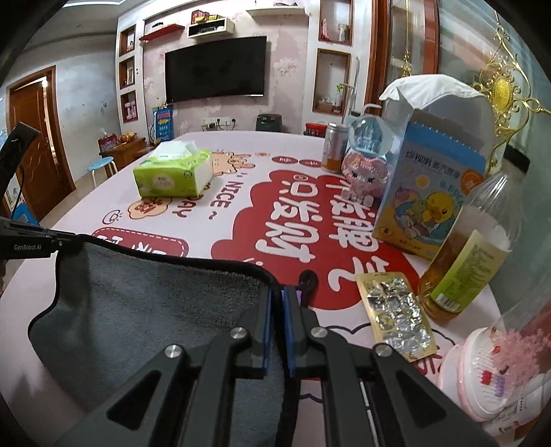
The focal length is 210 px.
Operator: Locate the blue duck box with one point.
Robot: column 424, row 203
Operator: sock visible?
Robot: no
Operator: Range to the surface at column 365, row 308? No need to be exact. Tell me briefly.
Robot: Somewhere near 0.20 meters.
